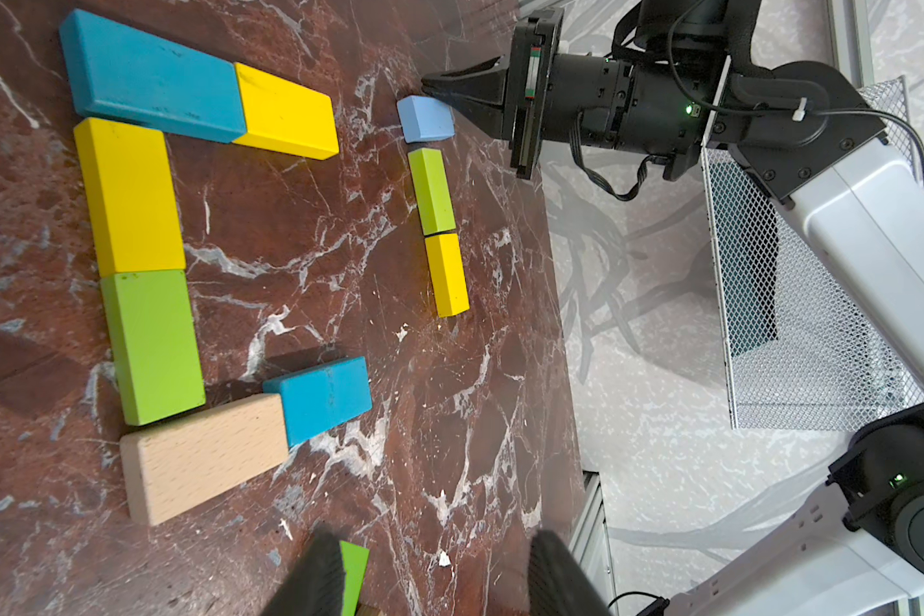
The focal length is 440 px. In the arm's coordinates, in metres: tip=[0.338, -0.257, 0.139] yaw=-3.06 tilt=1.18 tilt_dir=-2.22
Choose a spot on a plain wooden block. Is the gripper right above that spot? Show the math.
Plain wooden block: pixel (195, 456)
Where the gripper would land: (163, 513)
Error right in the image ≈ 0.008 m
Error up in the image ≈ 0.017 m
Image right, in the arm's axes = (cos(yaw), sin(yaw)) = (cos(-3.06), sin(-3.06)) = (-0.997, -0.082)
Image up, in the arm's axes = (-sin(yaw), cos(yaw)) = (0.082, -0.997)
Move = error right * image right + error up * image up = 0.008 * (-0.997, -0.082) + 0.017 * (0.082, -0.997) = (-0.007, -0.018) m
New position = tip + move = (0.338, -0.257) + (-0.007, -0.018) = (0.331, -0.275) m
Length of the move = sqrt((-0.007)^2 + (-0.018)^2) = 0.019 m
Lined up (within 0.02 m)? 0.019 < 0.02, so yes
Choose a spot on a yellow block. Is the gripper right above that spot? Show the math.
Yellow block: pixel (122, 151)
Where the gripper would land: (163, 513)
Error right in the image ≈ -0.035 m
Error up in the image ≈ 0.115 m
Image right, in the arm's axes = (cos(yaw), sin(yaw)) = (cos(-3.06), sin(-3.06)) = (-0.997, -0.082)
Image up, in the arm's axes = (-sin(yaw), cos(yaw)) = (0.082, -0.997)
Move = error right * image right + error up * image up = -0.035 * (-0.997, -0.082) + 0.115 * (0.082, -0.997) = (0.044, -0.112) m
New position = tip + move = (0.338, -0.257) + (0.044, -0.112) = (0.382, -0.369) m
Length of the move = sqrt(0.044^2 + (-0.112)^2) = 0.120 m
Lined up (within 0.02 m)? 0.120 >= 0.02, so no
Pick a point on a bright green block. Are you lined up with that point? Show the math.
Bright green block: pixel (355, 554)
Where the gripper would land: (163, 513)
Error right in the image ≈ 0.102 m
Error up in the image ≈ -0.029 m
Image right, in the arm's axes = (cos(yaw), sin(yaw)) = (cos(-3.06), sin(-3.06)) = (-0.997, -0.082)
Image up, in the arm's axes = (-sin(yaw), cos(yaw)) = (0.082, -0.997)
Move = error right * image right + error up * image up = 0.102 * (-0.997, -0.082) + (-0.029) * (0.082, -0.997) = (-0.104, 0.021) m
New position = tip + move = (0.338, -0.257) + (-0.104, 0.021) = (0.234, -0.236) m
Length of the move = sqrt((-0.104)^2 + 0.021^2) = 0.106 m
Lined up (within 0.02 m)? 0.106 >= 0.02, so no
